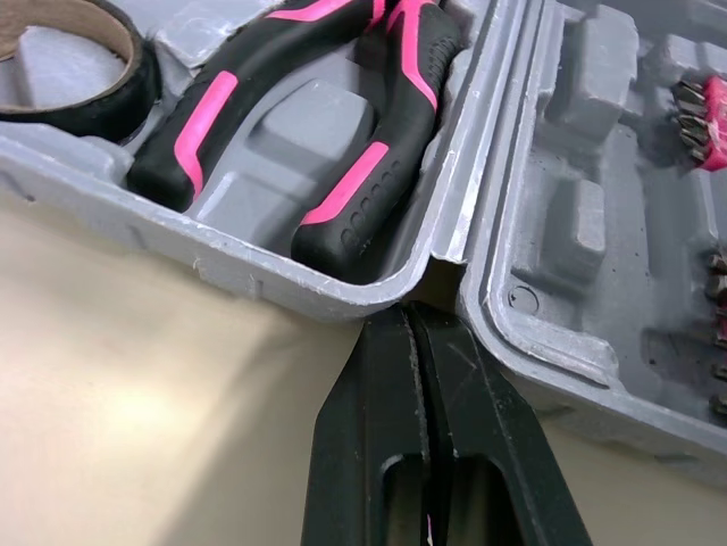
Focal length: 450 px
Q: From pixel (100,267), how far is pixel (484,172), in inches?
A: 3.1 inches
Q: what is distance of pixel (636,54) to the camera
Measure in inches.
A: 6.2 inches
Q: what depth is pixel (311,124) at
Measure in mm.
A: 106 millimeters
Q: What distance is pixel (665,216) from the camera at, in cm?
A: 11.8 centimeters
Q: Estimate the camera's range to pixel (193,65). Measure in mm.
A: 98 millimeters
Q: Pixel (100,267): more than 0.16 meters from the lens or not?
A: nope
